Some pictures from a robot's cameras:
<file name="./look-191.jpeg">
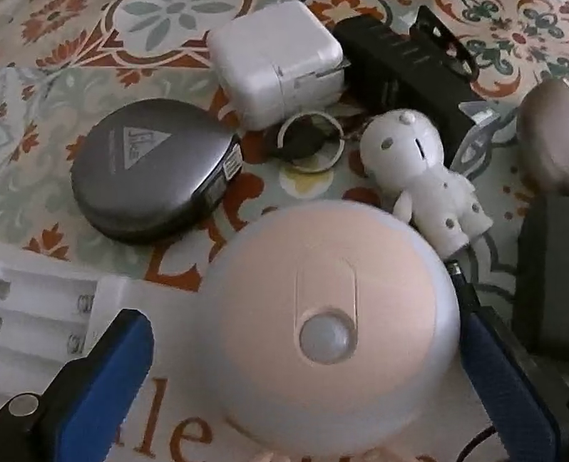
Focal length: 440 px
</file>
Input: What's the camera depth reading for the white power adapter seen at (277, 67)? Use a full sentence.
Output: The distance between the camera and the white power adapter seen at (277, 67) comes out to 145 mm.
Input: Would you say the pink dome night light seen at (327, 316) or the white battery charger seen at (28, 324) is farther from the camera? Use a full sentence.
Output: From the camera's viewpoint, the farther of the pink dome night light seen at (327, 316) and the white battery charger seen at (28, 324) is the white battery charger.
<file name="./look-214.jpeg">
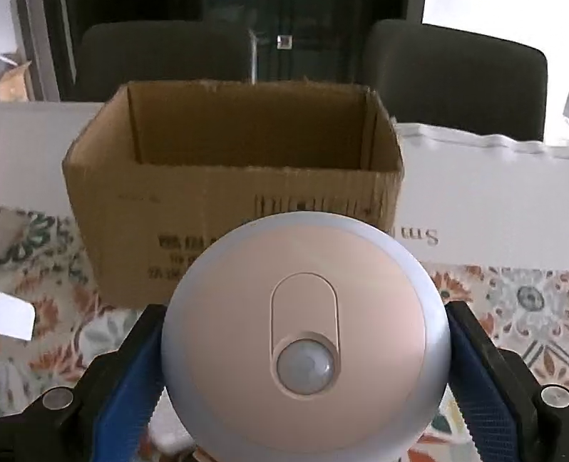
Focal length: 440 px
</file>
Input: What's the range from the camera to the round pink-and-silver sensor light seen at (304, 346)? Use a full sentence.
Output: The z-distance from the camera to the round pink-and-silver sensor light seen at (304, 346) is 87 mm.
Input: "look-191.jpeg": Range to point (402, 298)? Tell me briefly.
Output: Point (402, 298) has a depth from the camera of 100 mm.
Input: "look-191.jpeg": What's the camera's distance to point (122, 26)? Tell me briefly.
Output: The camera is separated from point (122, 26) by 214 mm.
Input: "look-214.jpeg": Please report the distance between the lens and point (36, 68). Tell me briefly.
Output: The camera depth at point (36, 68) is 1573 mm.
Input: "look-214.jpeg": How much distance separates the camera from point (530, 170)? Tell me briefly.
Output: Point (530, 170) appears at a camera distance of 555 mm.
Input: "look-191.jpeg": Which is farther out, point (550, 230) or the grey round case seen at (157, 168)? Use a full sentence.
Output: Ranking point (550, 230) and the grey round case seen at (157, 168) by depth, the farther comes out as the grey round case seen at (157, 168).
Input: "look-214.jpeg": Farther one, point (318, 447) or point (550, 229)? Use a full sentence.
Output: Comparing point (550, 229) and point (318, 447), the more distant object is point (550, 229).
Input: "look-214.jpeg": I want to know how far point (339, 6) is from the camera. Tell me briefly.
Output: Point (339, 6) lies at roughly 1385 mm from the camera.
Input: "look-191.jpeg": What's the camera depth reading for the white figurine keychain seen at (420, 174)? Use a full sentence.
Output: In camera coordinates, the white figurine keychain seen at (420, 174) has a depth of 129 mm.
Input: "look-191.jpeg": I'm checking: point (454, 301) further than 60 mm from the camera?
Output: yep
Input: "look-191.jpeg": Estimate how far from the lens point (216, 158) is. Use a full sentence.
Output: The estimated depth of point (216, 158) from the camera is 136 mm.
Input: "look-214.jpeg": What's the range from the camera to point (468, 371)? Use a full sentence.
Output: The distance between the camera and point (468, 371) comes out to 86 mm.
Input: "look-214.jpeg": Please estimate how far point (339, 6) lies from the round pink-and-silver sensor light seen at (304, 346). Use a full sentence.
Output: The 3D distance between point (339, 6) and the round pink-and-silver sensor light seen at (304, 346) comes to 1537 mm.
